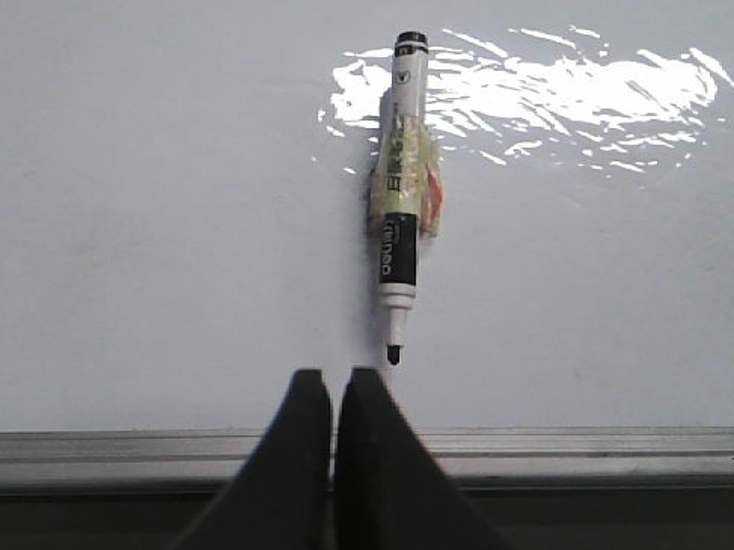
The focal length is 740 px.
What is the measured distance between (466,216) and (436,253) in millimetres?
22

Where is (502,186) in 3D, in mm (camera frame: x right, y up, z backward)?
(59, 39, -323)

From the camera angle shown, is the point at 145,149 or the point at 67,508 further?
the point at 145,149

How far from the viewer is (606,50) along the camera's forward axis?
0.347 meters

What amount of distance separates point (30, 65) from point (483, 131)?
0.656 feet

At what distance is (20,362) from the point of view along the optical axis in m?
0.281

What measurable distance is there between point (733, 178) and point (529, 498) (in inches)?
6.58

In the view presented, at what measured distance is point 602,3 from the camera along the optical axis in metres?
0.353

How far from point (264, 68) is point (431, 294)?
12.5cm

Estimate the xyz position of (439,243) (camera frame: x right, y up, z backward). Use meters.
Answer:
(0.030, 0.013, -0.313)

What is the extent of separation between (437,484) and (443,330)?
0.221 m

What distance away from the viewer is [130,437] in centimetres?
28.0

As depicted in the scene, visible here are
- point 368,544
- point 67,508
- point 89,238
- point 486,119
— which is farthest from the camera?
point 486,119

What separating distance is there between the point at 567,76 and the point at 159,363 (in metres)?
0.220

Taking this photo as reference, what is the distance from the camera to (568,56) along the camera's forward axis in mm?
344

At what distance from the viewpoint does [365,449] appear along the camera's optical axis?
90 mm

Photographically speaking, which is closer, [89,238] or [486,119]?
[89,238]

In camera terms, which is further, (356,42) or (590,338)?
(356,42)

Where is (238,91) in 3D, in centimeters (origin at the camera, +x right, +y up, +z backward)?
(-5.7, 8.1, -32.0)

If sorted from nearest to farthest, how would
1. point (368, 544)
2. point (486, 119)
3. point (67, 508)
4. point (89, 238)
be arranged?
point (368, 544) → point (67, 508) → point (89, 238) → point (486, 119)

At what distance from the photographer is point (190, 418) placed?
0.284m

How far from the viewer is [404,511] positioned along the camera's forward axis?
0.257 feet

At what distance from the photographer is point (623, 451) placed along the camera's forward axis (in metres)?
0.298
